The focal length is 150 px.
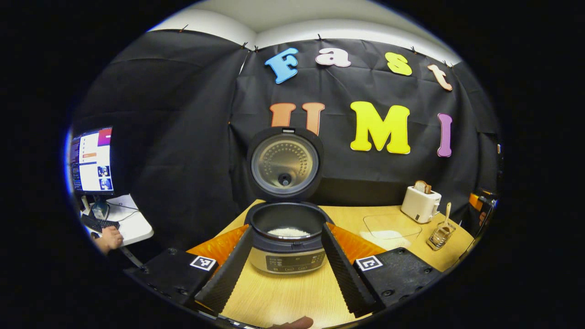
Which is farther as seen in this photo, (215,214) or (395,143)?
(215,214)

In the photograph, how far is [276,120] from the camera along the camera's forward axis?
0.756 meters

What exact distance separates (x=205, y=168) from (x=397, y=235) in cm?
95.1

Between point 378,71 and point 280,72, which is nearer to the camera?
point 378,71

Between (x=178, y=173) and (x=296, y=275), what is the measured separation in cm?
73.4

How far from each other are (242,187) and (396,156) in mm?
877

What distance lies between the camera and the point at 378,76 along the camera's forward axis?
53.8cm

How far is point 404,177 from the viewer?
1.873 ft

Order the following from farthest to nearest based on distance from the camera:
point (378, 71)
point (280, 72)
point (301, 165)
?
point (280, 72)
point (378, 71)
point (301, 165)

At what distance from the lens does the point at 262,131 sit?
1.129ft

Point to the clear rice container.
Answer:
[391, 227]

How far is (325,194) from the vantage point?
72.6cm

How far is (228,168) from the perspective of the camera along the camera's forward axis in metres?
0.816

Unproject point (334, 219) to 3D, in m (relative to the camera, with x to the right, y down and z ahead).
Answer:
(0.180, 0.259, 0.564)

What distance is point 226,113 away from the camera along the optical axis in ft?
2.500

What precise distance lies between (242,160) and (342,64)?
0.877m

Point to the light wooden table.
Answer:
(283, 297)

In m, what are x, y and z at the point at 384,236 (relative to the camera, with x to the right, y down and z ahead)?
(0.288, 0.249, 0.334)

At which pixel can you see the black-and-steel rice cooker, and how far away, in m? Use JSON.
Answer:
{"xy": [288, 238], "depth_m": 0.236}

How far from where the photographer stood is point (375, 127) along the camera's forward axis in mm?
593
